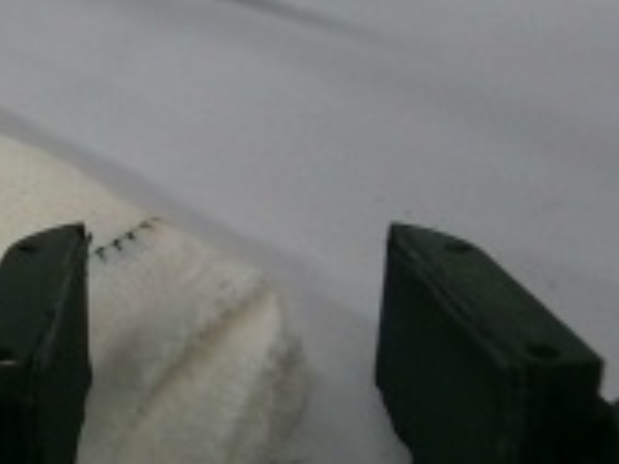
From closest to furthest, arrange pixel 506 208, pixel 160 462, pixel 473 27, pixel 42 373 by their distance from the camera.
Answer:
pixel 42 373 < pixel 160 462 < pixel 506 208 < pixel 473 27

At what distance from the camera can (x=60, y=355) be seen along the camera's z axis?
2.85 inches

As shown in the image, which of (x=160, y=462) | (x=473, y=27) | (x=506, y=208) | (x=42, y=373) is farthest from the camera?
(x=473, y=27)

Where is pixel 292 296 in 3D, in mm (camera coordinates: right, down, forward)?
(-3, 10, 129)

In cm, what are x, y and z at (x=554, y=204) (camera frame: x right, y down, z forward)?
(3.8, -0.4, 13.6)

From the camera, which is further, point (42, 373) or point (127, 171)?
point (127, 171)

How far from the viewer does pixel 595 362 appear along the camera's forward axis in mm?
75

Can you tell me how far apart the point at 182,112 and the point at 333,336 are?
0.177 feet

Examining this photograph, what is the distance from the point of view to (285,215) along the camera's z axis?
0.137m

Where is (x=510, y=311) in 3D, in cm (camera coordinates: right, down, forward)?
(1.9, 0.8, 8.2)

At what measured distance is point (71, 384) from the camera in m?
0.077

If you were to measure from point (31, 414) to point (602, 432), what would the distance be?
0.162 feet

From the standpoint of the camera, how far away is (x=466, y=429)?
3.23 inches

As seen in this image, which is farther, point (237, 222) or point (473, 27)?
point (473, 27)

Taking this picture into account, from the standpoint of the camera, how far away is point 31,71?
159 mm

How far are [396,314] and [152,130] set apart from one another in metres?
0.071

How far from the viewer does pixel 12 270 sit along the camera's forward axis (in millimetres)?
80

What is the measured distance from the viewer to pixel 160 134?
148 millimetres

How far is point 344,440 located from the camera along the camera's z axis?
0.117 m

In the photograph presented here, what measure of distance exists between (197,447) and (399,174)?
6.2 centimetres

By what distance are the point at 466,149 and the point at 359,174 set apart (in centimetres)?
1.8

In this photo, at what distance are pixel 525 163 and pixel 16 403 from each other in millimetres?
100

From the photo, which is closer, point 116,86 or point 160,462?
point 160,462
